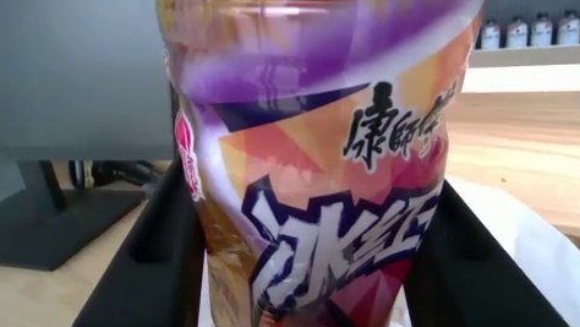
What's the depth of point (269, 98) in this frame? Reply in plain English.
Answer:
About 6.2cm.
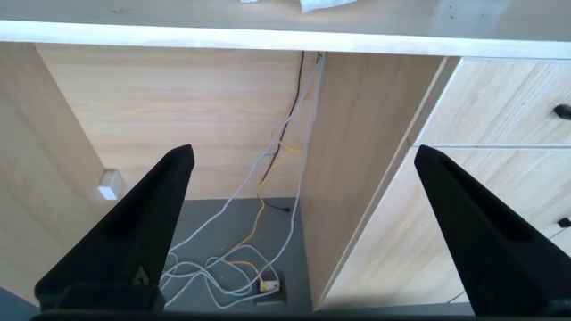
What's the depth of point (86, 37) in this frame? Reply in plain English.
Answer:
About 22.8cm.
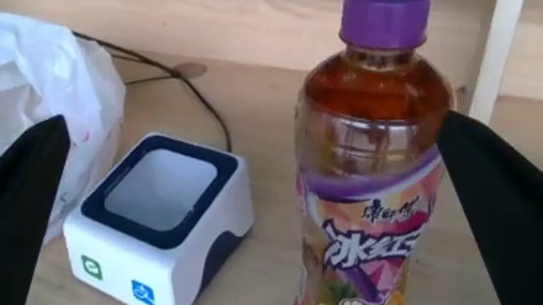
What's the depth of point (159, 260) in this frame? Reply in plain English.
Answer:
About 28.4cm.
